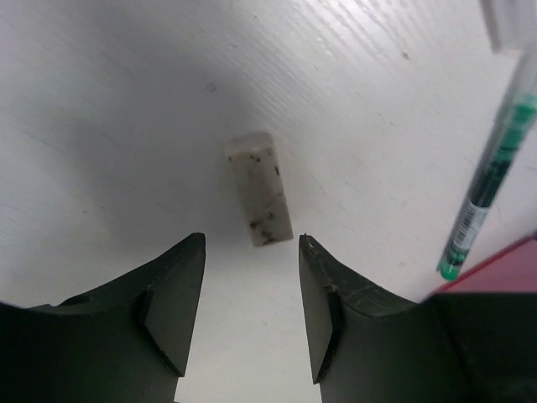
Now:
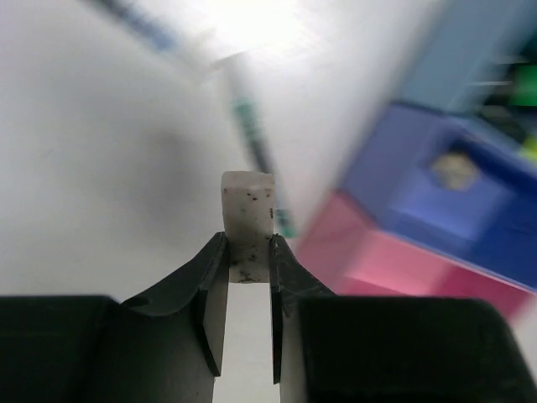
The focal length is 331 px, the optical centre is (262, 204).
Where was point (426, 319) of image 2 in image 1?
on the gripper
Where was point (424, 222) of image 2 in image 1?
out of view
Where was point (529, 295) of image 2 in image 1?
out of view
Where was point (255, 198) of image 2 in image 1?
moved
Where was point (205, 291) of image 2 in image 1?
on the gripper
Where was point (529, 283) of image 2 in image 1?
out of view
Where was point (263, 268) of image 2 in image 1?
on the gripper
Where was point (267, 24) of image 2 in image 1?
out of view
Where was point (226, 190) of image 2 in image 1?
moved
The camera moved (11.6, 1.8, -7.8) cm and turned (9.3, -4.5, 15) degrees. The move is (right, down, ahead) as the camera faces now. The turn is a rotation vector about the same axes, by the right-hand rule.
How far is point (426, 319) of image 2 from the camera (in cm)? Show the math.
In image 1: it moves with the camera, so can't triangulate
Depth: about 3.2 cm
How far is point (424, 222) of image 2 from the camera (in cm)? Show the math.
In image 1: out of view, so can't triangulate
Depth: about 28.3 cm
